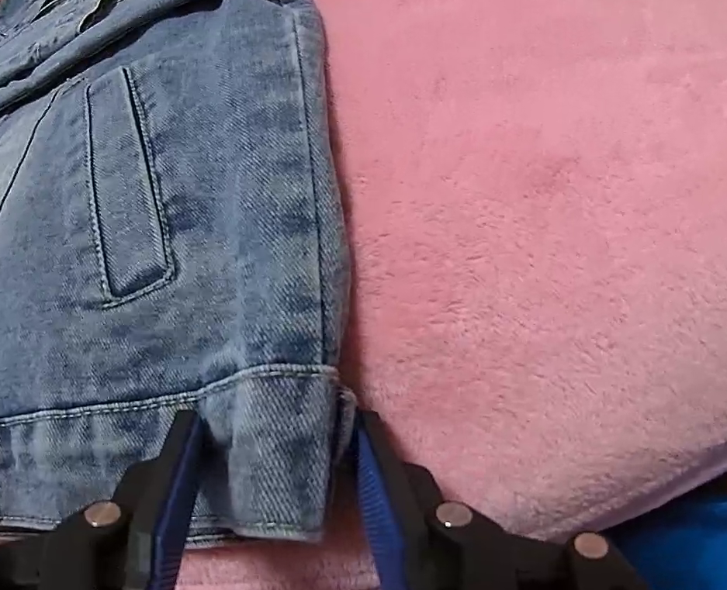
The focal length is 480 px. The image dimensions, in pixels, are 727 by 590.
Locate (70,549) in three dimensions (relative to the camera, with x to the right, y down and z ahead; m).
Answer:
(-0.044, 0.041, 0.057)

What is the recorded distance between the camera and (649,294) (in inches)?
3.91

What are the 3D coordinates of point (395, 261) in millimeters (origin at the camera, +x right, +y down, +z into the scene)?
(8, -8, 117)

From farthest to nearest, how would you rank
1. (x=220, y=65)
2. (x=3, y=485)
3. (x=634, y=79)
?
1. (x=220, y=65)
2. (x=634, y=79)
3. (x=3, y=485)

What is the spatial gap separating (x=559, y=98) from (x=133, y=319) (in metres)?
0.145

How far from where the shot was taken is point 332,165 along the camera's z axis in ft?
0.422

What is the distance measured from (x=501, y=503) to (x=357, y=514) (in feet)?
0.108

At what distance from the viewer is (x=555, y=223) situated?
0.113 metres

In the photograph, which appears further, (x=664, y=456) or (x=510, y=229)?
(x=510, y=229)

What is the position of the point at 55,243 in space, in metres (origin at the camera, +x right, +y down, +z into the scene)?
(-0.105, -0.018, 0.139)

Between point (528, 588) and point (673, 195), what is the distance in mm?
102

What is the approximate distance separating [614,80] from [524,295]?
0.091 metres

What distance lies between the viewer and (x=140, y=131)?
154mm

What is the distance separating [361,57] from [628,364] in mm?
138

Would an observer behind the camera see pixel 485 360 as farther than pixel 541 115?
No

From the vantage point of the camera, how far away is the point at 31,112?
20.0 cm

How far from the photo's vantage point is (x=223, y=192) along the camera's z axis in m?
0.131

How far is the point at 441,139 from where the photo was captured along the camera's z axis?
0.438 feet

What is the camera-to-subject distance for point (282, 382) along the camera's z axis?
9.9 cm

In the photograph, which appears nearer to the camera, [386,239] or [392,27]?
[386,239]

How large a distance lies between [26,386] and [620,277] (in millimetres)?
168

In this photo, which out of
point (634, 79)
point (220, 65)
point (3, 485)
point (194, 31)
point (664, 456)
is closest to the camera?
point (664, 456)

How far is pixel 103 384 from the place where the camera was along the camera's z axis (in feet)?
0.376
